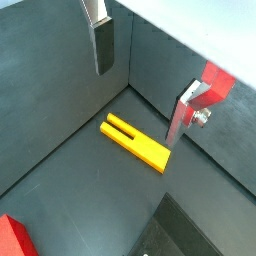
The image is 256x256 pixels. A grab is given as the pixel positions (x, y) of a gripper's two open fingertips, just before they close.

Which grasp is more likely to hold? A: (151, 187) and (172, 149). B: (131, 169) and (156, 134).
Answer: B

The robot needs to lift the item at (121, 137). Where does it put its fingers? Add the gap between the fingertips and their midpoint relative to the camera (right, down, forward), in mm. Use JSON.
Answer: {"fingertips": [[126, 156], [140, 130]], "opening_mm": 60, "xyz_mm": [18, 22, 335]}

